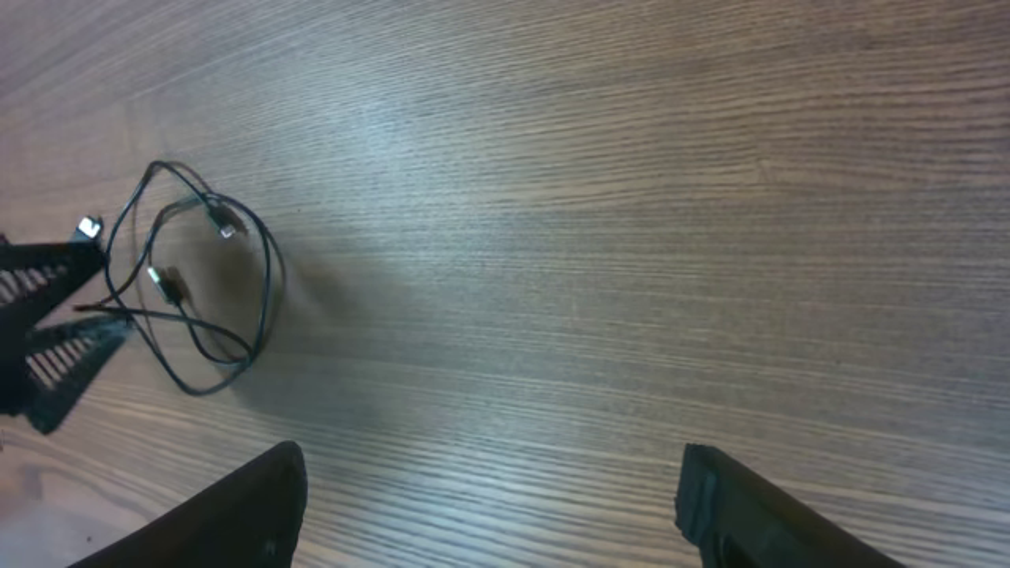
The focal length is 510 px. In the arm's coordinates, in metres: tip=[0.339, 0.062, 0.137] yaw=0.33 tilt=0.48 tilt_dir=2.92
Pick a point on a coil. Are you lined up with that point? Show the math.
Coil: pixel (201, 297)
Where the gripper would land: (637, 305)
Offset right in the picture ≈ -0.305 m
Offset up in the picture ≈ -0.027 m
Picture right, in the arm's axes = (cos(yaw), sin(yaw)) = (cos(0.33), sin(0.33)) = (0.946, 0.324)
Picture up, in the arm's axes = (-sin(yaw), cos(yaw)) = (-0.324, 0.946)
Move = offset right · picture right + offset up · picture up = -0.305 · (0.946, 0.324) + (-0.027) · (-0.324, 0.946) = (-0.280, -0.124) m
Goal = tip + move = (0.339, 0.062) + (-0.280, -0.124) = (0.059, -0.062) m
Length of the move = √((-0.280)² + (-0.124)²) = 0.306 m
Lined up (within 0.02 m)? 0.306 ≥ 0.02, so no
